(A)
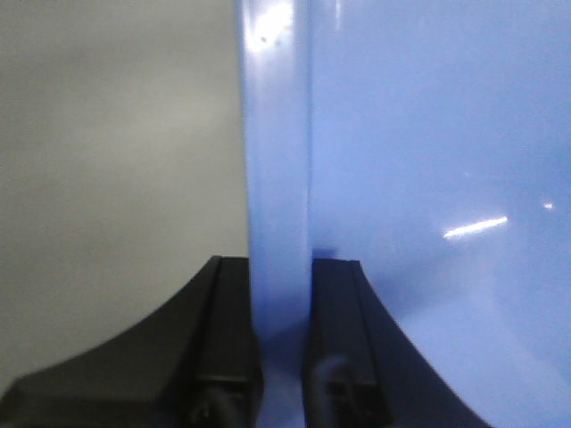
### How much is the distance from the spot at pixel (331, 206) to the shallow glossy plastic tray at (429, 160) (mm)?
38 mm

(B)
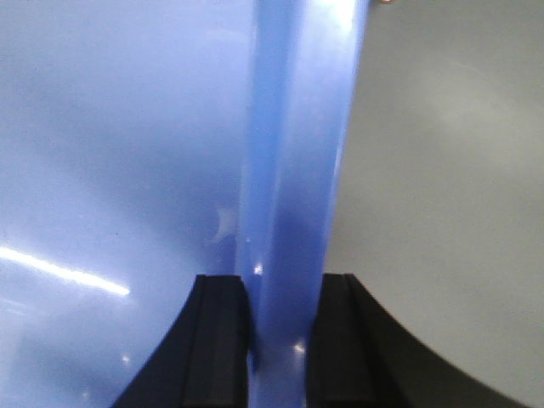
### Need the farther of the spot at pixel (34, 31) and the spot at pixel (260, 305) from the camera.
the spot at pixel (34, 31)

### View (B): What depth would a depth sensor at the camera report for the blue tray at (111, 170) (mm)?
189 mm

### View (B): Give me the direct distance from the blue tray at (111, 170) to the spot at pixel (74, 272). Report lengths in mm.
49 mm

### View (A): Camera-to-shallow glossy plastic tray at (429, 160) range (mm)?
157 mm

